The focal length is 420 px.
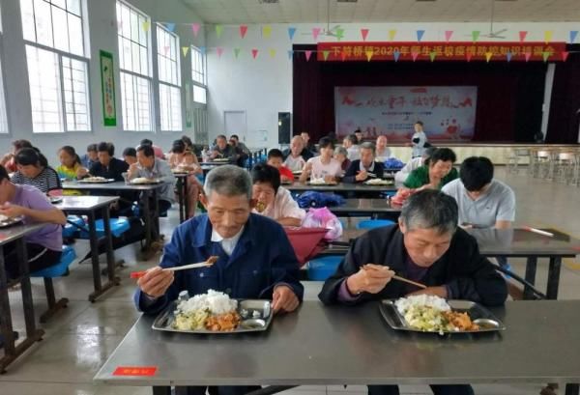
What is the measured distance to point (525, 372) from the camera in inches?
40.9

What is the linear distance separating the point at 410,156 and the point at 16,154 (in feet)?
37.4

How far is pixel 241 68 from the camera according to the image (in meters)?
14.0

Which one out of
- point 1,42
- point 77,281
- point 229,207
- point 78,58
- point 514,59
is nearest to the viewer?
point 229,207

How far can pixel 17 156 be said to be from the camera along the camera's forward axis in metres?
3.54

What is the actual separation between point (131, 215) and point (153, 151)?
2.95ft

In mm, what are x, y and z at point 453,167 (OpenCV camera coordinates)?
(1489, -272, 3836)

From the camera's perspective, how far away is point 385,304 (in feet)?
4.65

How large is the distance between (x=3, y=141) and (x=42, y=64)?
1.51 m

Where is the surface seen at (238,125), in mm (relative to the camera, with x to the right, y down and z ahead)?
(-1761, -2468, 14375)

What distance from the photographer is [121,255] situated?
14.9ft

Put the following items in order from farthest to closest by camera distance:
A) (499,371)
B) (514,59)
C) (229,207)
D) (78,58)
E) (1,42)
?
(514,59) → (78,58) → (1,42) → (229,207) → (499,371)

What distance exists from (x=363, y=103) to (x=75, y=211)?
1293 cm

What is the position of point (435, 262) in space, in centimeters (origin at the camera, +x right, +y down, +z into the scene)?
(53, 24, 155)

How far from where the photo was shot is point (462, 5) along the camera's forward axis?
11445mm

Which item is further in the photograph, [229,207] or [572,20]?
[572,20]

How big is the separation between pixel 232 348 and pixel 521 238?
202 centimetres

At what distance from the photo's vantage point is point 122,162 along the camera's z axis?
537cm

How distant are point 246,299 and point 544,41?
15141 mm

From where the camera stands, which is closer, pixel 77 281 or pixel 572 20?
pixel 77 281

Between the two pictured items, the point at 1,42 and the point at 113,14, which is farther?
the point at 113,14

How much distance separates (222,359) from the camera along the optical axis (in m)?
1.09

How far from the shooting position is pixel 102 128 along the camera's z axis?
7500 mm
